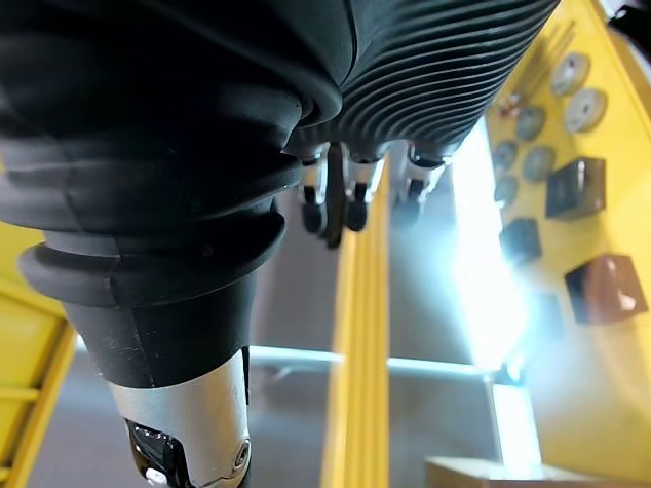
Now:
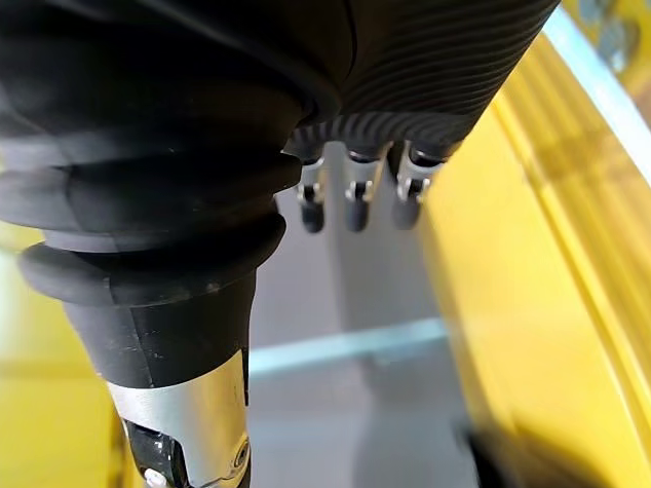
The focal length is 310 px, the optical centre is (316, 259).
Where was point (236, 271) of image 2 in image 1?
on the gripper
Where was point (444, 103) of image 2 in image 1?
on the gripper
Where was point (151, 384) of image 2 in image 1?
on the gripper
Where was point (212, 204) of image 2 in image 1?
on the gripper
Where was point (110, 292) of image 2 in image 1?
on the gripper
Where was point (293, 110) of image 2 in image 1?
on the gripper
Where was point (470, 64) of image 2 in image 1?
on the gripper
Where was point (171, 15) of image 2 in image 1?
on the gripper
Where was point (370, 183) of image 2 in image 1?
on the gripper
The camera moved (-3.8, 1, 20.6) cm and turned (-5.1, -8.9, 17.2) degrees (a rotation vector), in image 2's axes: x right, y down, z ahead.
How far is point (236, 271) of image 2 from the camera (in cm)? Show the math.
Match in image 1: it moves with the camera, so can't triangulate
Depth by eye ≈ 6.1 cm
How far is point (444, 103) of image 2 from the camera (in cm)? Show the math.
Match in image 1: it moves with the camera, so can't triangulate
Depth by eye ≈ 7.6 cm
